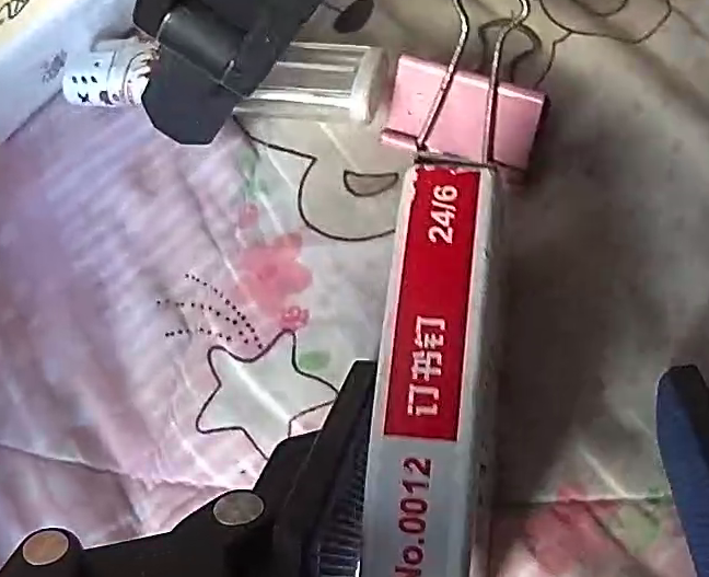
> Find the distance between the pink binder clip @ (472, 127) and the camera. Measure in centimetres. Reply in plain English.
Somewhere near 13.3 centimeters.
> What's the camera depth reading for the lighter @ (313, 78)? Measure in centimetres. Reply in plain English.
Somewhere near 14.4 centimeters.
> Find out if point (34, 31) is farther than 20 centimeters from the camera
no
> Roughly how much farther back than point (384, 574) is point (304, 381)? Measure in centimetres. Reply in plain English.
About 4.1 centimeters further away.
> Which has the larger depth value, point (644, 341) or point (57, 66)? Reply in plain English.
It's point (57, 66).
